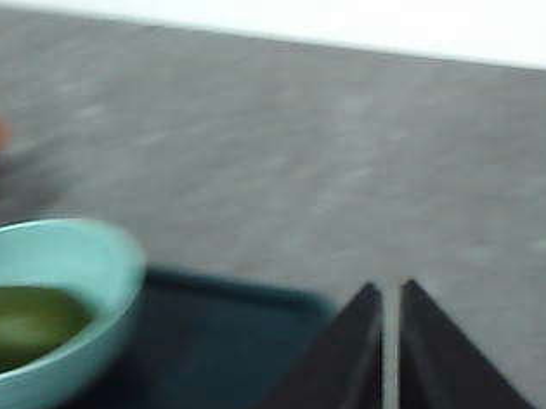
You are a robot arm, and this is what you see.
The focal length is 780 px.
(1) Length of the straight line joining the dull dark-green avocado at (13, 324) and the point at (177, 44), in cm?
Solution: 45.6 cm.
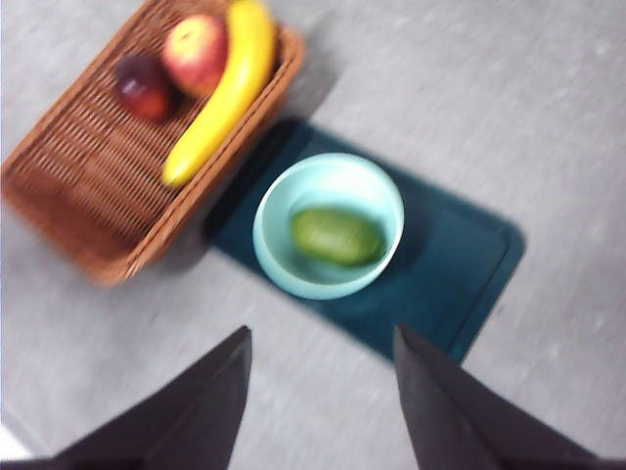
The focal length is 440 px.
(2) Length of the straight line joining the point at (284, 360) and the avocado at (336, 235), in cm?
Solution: 12.3 cm.
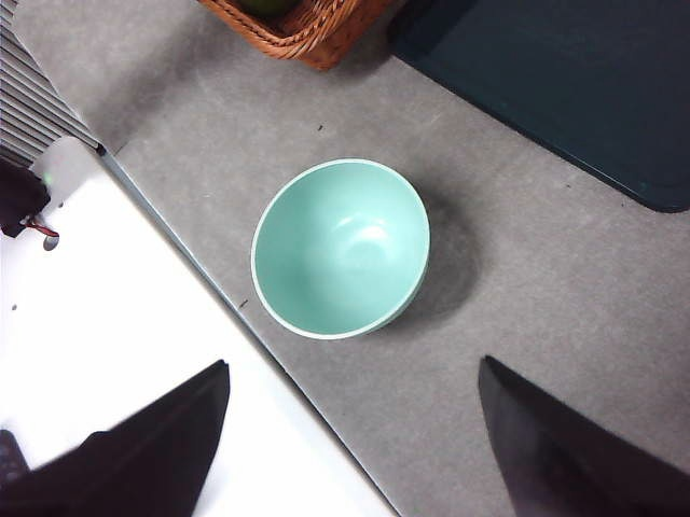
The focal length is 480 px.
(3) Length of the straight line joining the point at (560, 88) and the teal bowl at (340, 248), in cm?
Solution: 19.1 cm.
